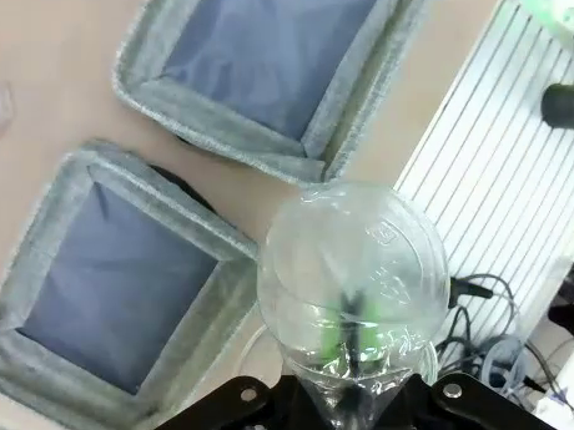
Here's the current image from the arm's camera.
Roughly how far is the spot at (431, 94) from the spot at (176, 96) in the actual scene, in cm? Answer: 26.6 cm.
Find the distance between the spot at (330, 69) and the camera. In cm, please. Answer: 43.5 cm.
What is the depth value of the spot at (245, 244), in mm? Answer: 435 mm.
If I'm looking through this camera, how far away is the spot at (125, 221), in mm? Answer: 427 mm.
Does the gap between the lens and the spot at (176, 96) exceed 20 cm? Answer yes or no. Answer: Yes.
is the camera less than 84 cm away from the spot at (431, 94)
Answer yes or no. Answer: Yes.
